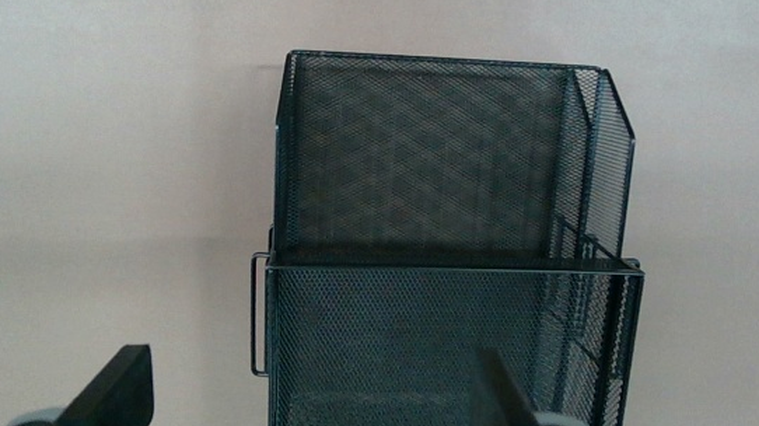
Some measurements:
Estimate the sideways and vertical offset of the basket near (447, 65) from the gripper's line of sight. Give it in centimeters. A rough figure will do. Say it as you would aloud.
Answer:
ten centimetres to the right, eleven centimetres up
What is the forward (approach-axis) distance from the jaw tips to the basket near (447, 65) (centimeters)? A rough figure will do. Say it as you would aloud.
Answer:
thirty-two centimetres
